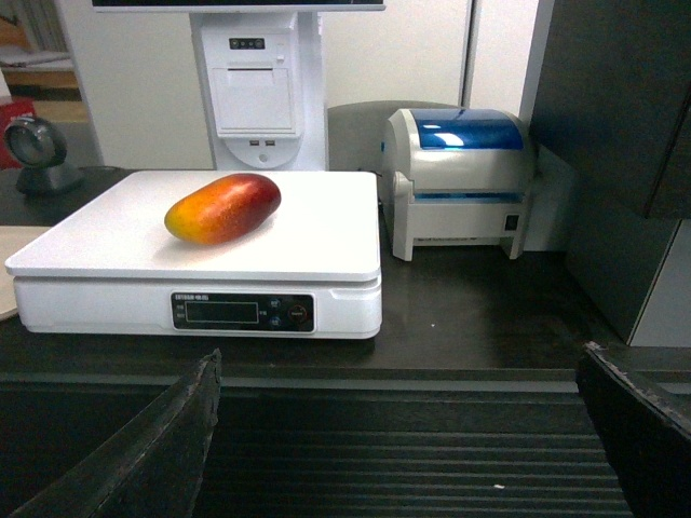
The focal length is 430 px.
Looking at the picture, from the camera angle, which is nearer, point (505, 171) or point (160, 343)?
point (160, 343)

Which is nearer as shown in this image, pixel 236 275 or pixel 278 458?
pixel 236 275

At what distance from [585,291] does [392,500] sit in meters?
0.33

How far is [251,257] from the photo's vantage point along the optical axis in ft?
1.32

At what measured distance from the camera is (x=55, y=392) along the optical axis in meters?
0.42

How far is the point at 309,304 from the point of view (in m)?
0.39

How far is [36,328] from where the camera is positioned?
0.42 meters

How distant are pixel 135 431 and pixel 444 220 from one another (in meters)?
0.50

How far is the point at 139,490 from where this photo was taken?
0.07 m

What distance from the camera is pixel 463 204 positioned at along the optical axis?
53.4 centimetres

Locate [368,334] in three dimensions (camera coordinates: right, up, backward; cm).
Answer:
(1.4, -6.2, -41.3)

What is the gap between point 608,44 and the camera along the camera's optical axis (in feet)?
1.16

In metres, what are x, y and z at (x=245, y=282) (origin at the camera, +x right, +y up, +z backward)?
(-0.096, -0.012, -0.390)

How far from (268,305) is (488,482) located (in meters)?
0.31

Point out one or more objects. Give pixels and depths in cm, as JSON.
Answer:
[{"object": "white receipt terminal", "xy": [256, 92], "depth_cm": 60.7}, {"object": "blue lid", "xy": [465, 178], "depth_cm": 51.6}]

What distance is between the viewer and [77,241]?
434 mm

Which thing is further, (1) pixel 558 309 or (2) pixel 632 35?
(1) pixel 558 309

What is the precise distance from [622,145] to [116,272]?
17.02 inches
